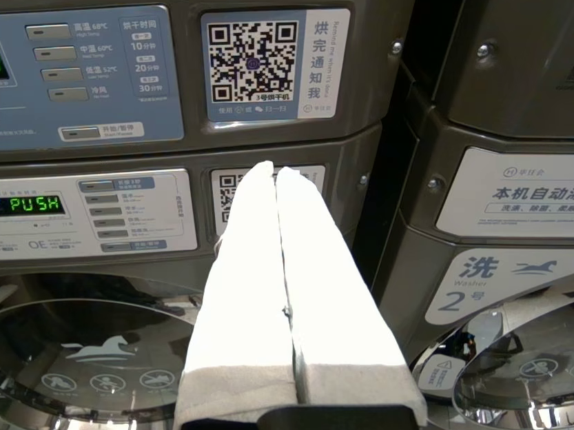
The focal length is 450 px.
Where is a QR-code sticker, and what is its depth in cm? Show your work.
Position in the image: (252, 47)
Opposite edges: (210, 62), (296, 60)
Size in the image = √((296 − 210)² + (62 − 60)²) = 86 px
Real size ≈ 6.1 cm
Depth = focal length × real size ÷ size in the image = 450 × 6.1 ÷ 86 = 31.9 cm
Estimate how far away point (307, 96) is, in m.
0.340
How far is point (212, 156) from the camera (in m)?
0.370
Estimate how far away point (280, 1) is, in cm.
28.7
